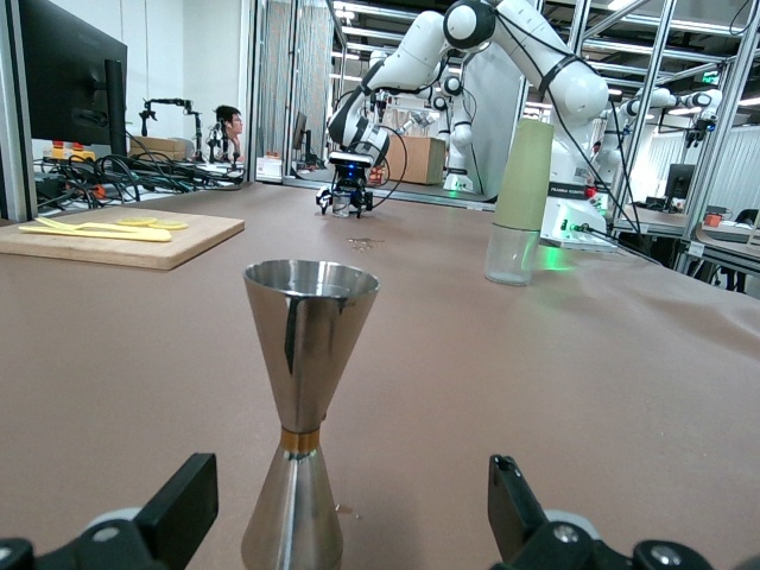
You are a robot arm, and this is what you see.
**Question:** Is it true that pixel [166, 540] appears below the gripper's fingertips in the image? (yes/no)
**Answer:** Yes.

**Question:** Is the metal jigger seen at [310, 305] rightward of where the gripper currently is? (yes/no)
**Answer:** No.

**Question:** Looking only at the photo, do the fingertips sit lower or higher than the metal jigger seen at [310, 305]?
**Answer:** Lower.

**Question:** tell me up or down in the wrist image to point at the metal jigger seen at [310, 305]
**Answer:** up

